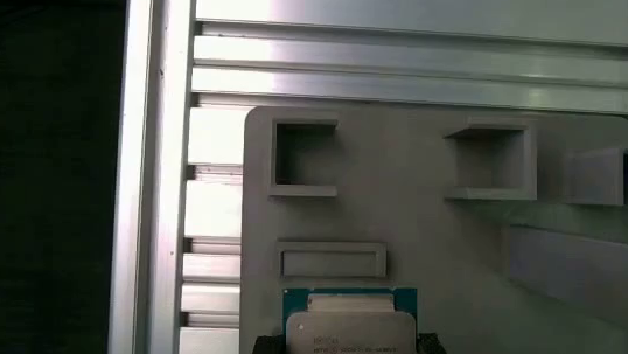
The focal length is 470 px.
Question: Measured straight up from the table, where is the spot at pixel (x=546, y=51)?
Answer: 0.0 cm

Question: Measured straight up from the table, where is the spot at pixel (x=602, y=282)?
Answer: 8.3 cm

